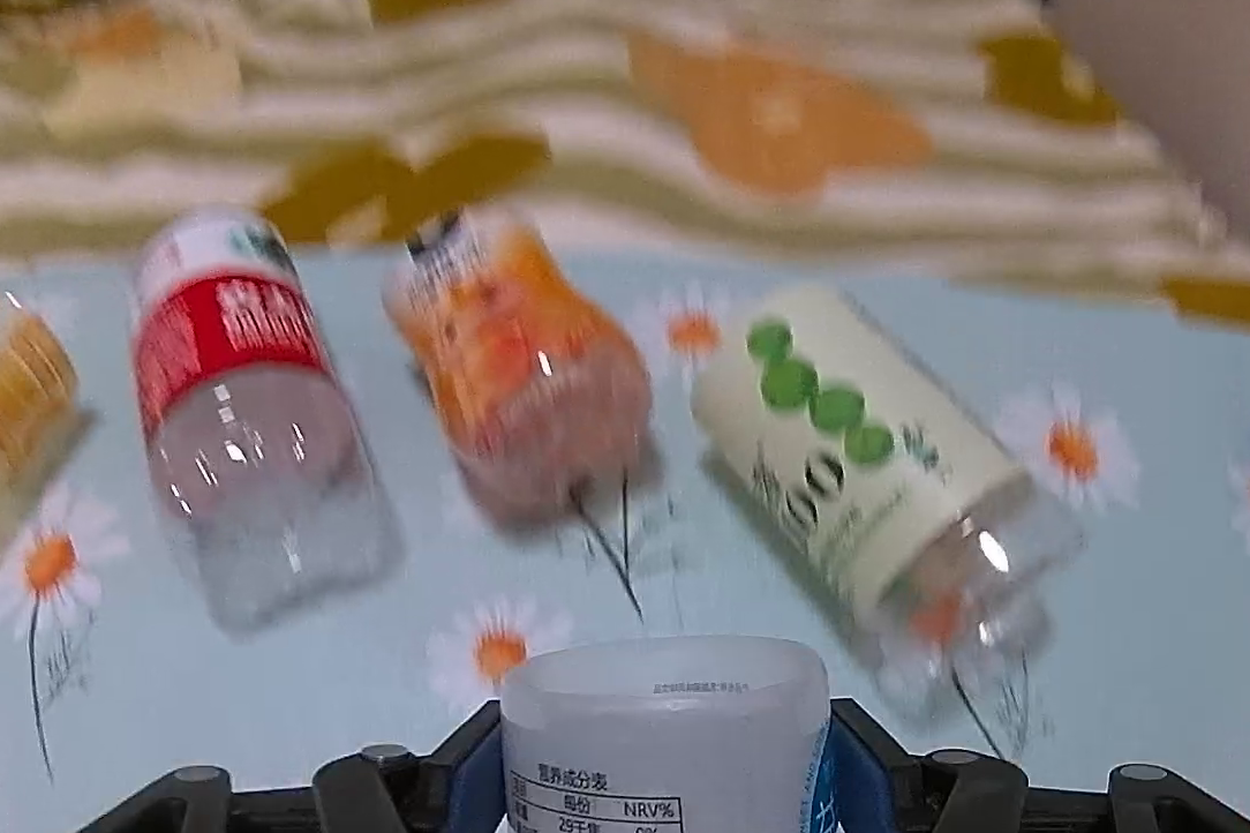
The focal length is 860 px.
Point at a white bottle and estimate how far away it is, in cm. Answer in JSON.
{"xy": [668, 765], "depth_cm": 11.9}
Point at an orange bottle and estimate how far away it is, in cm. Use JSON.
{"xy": [517, 369], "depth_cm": 22.9}
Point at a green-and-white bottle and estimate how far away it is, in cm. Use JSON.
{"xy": [861, 441], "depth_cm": 22.0}
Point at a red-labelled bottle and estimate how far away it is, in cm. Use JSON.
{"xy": [240, 407], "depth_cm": 21.8}
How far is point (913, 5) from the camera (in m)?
0.92
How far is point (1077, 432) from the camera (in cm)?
31.1
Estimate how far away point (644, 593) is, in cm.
25.6
